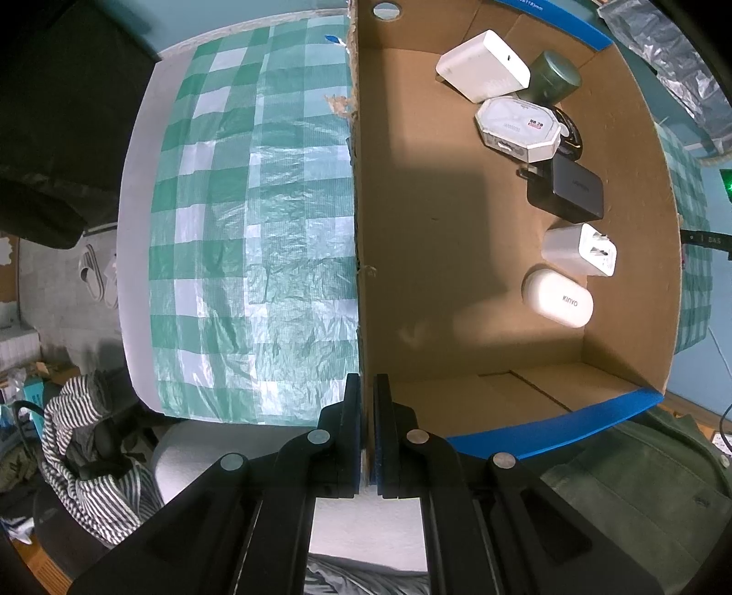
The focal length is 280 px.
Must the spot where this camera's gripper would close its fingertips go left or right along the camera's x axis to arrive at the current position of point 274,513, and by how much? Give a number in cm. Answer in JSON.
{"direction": "left", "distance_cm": 2.0}

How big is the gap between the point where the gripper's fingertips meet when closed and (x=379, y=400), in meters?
0.030

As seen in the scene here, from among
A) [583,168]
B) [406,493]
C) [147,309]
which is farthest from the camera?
[147,309]

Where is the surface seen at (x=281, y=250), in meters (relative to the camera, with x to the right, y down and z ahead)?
(-0.059, -0.042, 0.192)

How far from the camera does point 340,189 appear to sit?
188mm

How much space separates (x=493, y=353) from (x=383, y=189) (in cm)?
15.1

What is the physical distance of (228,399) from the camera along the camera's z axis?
202 mm

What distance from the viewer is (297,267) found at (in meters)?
0.193

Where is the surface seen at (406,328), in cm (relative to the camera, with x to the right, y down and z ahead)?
(3.0, 1.4, 19.9)

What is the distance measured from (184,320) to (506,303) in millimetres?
257

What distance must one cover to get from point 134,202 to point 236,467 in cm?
25.1

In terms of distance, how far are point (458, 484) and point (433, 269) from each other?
0.516ft

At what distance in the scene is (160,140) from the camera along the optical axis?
172mm

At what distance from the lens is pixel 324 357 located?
0.202 metres

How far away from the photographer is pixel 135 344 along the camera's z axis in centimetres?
19.3

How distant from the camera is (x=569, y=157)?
6.33 inches

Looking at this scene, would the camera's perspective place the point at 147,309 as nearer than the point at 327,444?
No

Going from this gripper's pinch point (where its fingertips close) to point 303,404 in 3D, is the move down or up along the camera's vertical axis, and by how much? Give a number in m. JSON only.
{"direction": "down", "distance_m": 0.039}

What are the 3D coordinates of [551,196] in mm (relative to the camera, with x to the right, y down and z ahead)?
(139, -83, 163)

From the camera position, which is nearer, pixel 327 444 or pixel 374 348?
pixel 327 444

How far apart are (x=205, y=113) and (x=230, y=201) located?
0.319 ft

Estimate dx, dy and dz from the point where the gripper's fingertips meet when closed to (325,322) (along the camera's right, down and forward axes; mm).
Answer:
(-27, -25, 68)

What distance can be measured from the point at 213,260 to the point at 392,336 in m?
0.146

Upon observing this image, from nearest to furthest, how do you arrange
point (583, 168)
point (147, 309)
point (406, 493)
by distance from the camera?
point (406, 493) → point (583, 168) → point (147, 309)

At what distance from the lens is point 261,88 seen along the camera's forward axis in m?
0.172

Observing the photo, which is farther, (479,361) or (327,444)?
(479,361)

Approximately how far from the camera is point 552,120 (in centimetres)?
13.6
